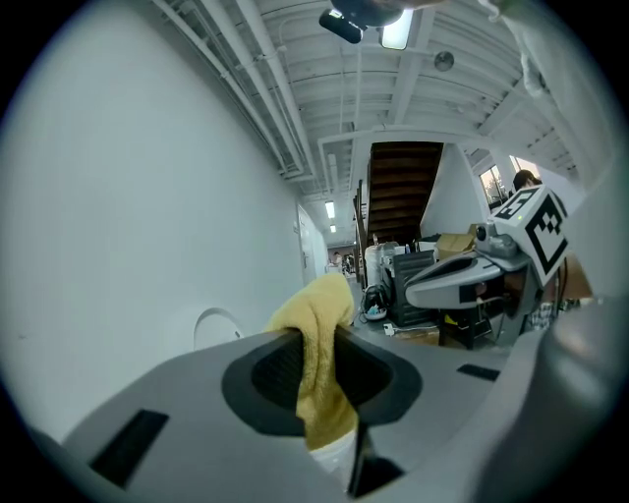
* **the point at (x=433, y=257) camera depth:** 4.6 ft
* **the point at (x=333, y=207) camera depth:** 11.5 ft
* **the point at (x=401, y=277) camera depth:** 4.8 ft
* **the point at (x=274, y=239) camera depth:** 5.2 ft
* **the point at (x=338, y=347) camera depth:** 0.3 ft
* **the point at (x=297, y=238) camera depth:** 8.0 ft
